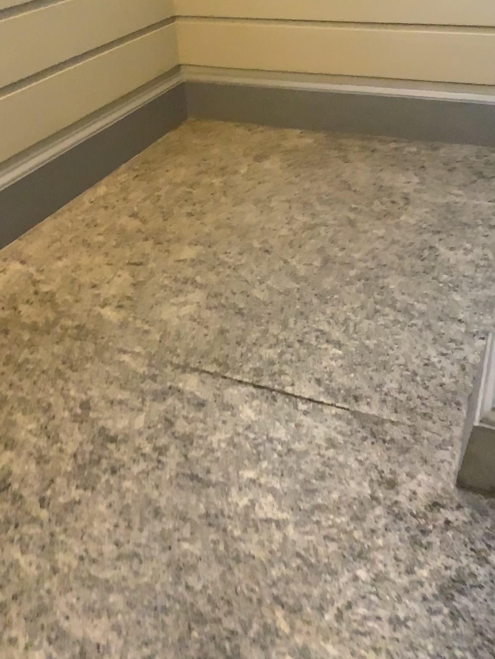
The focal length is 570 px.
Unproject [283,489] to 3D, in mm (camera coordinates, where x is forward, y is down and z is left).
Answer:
(1631, 456, -102)

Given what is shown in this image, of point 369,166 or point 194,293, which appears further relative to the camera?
point 369,166

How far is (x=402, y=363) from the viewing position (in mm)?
2020

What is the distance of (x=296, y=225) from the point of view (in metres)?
2.85

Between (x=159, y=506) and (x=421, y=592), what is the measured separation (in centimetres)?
71

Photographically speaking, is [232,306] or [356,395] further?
[232,306]

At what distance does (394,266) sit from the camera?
251 centimetres

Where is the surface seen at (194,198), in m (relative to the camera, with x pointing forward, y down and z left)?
(3.14, -0.72, 0.29)

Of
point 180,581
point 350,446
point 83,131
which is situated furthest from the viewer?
point 83,131

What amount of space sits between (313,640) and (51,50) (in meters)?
2.85

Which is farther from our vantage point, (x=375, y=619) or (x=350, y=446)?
(x=350, y=446)

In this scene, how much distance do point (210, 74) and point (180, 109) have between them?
32 centimetres

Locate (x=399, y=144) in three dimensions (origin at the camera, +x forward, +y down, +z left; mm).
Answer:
(3602, -1164, -958)

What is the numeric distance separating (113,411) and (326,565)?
0.85 m

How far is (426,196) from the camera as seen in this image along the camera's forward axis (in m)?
3.03

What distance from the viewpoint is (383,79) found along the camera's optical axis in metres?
3.51

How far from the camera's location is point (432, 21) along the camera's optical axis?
10.6 feet

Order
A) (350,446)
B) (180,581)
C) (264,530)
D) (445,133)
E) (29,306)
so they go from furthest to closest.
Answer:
(445,133)
(29,306)
(350,446)
(264,530)
(180,581)

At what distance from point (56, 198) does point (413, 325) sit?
6.53ft

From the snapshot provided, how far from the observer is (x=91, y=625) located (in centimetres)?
136

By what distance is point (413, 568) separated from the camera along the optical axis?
143 cm

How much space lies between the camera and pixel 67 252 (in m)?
2.75

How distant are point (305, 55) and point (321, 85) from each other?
0.68ft
